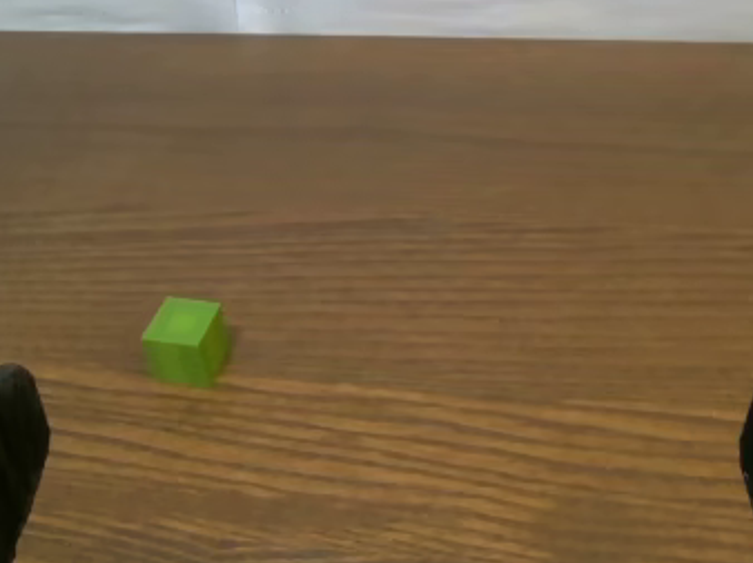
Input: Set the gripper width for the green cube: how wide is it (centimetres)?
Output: Somewhere near 3.8 centimetres.
